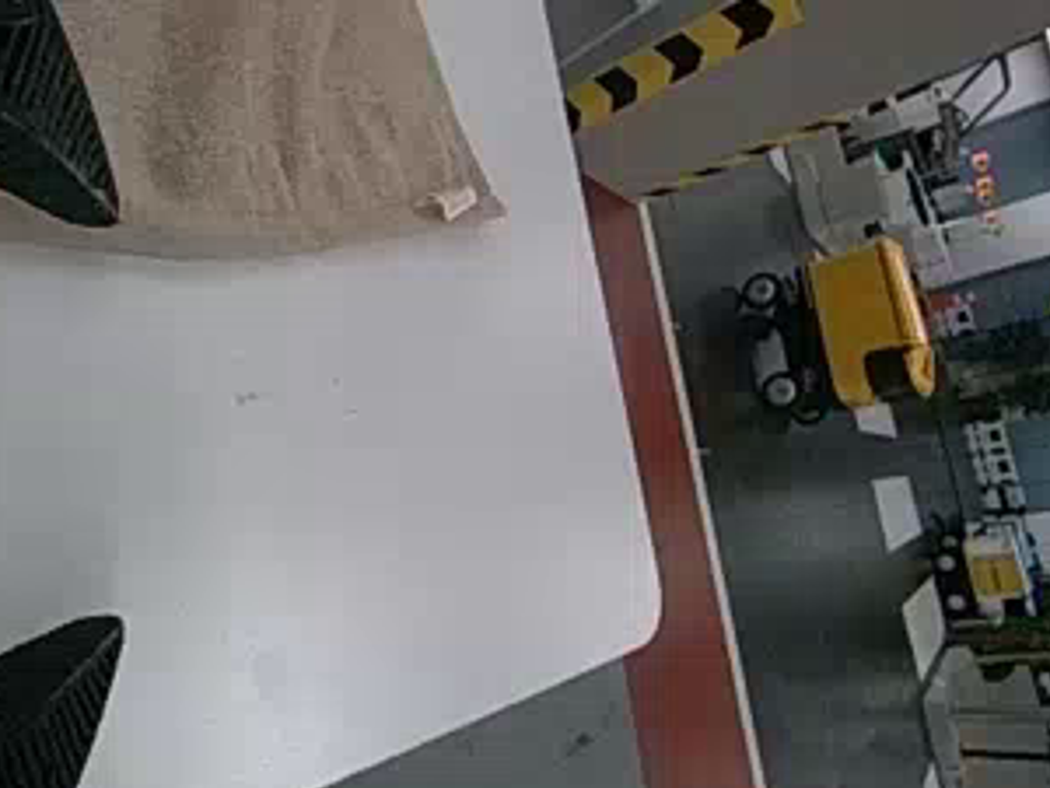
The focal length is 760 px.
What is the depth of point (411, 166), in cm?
37.0
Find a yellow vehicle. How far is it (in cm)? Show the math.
Pixel: (862, 288)
Endpoints: (854, 252), (890, 398)
Size in pixels = sqrt((890 - 854)^2 + (398 - 252)^2) = 150 px
True size: about 71.4 cm
Distance from the camera = focal length * true size / size in pixels = 760 * 71.4 / 150 = 361.8 cm
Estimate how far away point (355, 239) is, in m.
0.332
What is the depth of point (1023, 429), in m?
12.114
